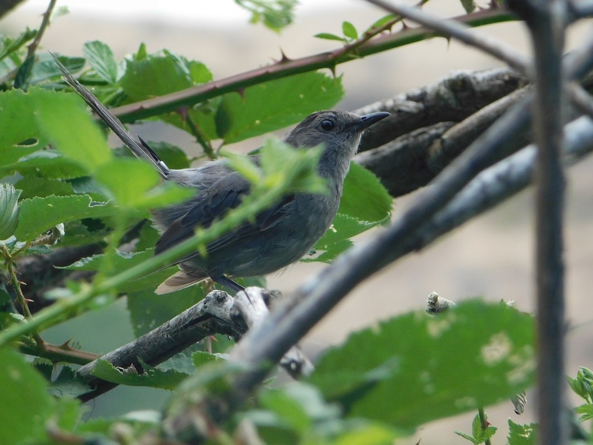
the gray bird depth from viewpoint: 56.3 cm
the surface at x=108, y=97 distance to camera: 50.0 cm
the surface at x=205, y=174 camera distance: 59.5 cm
